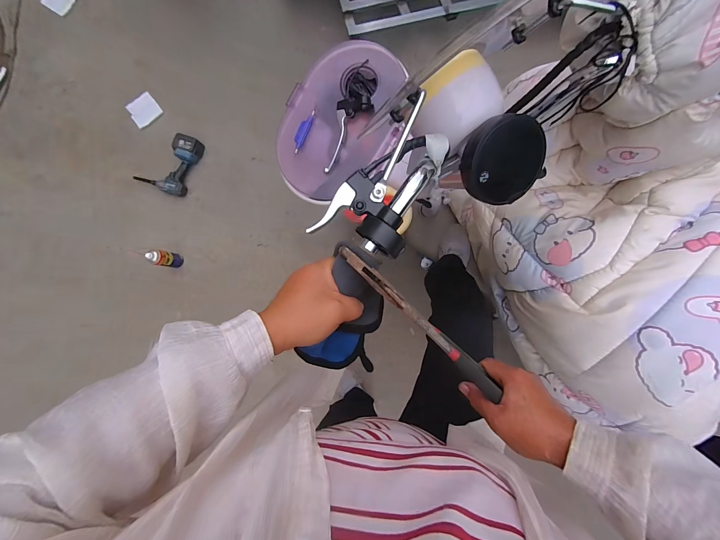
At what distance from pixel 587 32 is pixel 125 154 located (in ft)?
6.042

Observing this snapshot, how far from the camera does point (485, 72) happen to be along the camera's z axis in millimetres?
420

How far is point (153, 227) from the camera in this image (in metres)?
1.422

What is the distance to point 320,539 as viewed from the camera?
17.2 cm

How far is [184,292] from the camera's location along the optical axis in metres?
1.414

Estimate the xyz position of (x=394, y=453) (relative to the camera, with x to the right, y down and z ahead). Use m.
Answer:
(0.030, 0.158, 0.262)

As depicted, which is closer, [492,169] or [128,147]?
[492,169]

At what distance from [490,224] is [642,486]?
55.5 cm

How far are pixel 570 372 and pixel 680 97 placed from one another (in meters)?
0.510

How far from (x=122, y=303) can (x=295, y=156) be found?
3.972 feet

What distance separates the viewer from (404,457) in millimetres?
260

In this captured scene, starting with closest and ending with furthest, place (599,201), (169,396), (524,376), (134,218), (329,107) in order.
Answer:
1. (169,396)
2. (524,376)
3. (599,201)
4. (329,107)
5. (134,218)

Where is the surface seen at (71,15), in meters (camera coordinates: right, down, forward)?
(-1.572, -1.384, 1.661)

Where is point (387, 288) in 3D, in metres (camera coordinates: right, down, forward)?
(0.029, 0.019, 0.315)

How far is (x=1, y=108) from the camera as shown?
1618 millimetres

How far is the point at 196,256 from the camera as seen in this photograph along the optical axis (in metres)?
1.428

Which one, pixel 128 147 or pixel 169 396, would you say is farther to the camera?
pixel 128 147

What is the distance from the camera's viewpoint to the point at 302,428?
0.857ft

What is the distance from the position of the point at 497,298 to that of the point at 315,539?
79.9cm

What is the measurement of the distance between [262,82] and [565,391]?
1.788m

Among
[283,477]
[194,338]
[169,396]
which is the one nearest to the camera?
[283,477]

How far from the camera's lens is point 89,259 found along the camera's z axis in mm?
1345

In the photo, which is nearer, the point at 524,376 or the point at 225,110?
the point at 524,376
